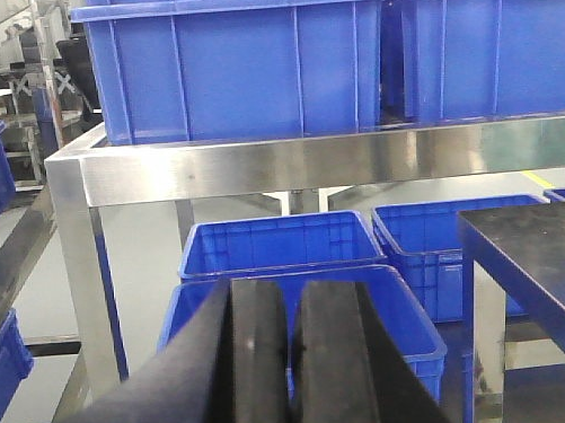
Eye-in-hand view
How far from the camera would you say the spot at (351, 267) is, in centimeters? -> It's roughly 108.9 cm from the lens.
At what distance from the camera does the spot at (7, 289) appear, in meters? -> Roughly 0.973 m.
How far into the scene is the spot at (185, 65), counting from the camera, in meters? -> It's roughly 0.629 m from the lens.
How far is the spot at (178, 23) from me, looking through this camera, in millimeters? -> Close to 612 mm.
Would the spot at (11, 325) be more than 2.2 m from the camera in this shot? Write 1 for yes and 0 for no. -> 0
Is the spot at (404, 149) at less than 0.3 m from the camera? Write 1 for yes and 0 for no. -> 0
